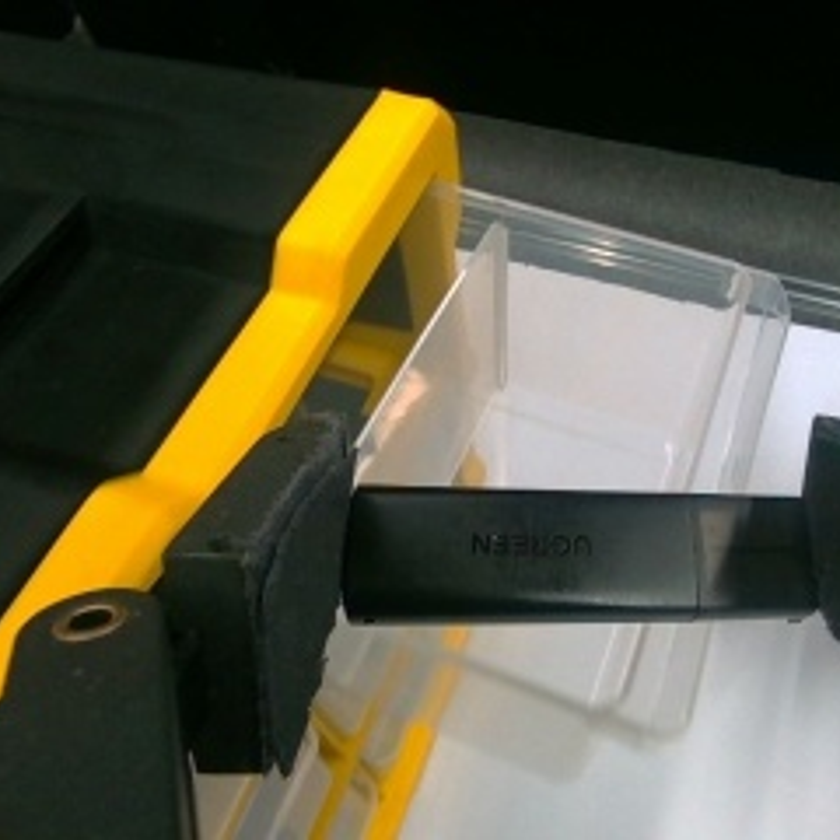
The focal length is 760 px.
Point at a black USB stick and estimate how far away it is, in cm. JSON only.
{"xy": [463, 554], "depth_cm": 8.7}
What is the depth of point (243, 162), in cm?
18.3
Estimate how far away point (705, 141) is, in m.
1.353
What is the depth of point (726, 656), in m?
0.428
